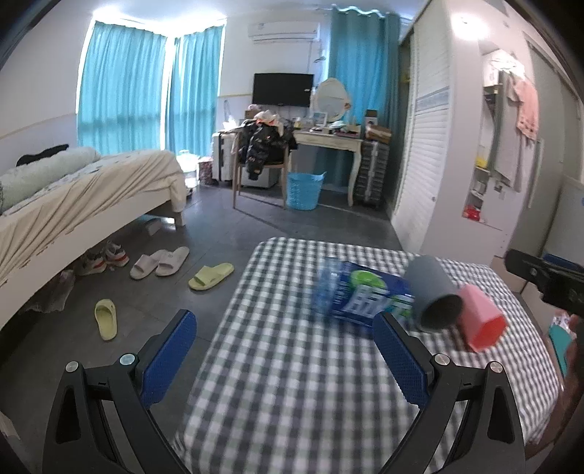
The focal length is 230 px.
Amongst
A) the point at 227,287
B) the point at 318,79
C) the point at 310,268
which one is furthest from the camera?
the point at 318,79

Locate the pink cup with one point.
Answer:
[481,317]

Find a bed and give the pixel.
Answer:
(73,197)

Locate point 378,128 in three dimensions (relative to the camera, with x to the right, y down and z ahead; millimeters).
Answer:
(956, -1235, 1891)

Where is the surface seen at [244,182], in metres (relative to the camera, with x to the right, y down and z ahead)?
(-0.468, -0.800, 2.526)

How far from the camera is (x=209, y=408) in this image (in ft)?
0.51

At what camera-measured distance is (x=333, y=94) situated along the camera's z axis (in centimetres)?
202.3

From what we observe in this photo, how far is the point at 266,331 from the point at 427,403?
21.4cm

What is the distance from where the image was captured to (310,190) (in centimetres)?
195.9

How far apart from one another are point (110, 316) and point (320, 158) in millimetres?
2525

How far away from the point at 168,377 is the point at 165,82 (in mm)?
3918

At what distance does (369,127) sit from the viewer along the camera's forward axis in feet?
6.32

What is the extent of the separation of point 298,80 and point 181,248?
2.25m

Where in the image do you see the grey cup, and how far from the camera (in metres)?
(432, 292), 0.229 metres

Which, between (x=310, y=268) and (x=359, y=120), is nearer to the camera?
(x=310, y=268)

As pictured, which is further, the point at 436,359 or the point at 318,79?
the point at 318,79

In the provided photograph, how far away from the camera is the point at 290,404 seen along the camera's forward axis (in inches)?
6.64

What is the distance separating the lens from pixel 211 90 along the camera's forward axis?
247.6cm

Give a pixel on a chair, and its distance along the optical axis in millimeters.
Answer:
[263,164], 1620 millimeters

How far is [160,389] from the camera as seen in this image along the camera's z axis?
0.209 ft

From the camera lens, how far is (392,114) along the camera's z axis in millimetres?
1963
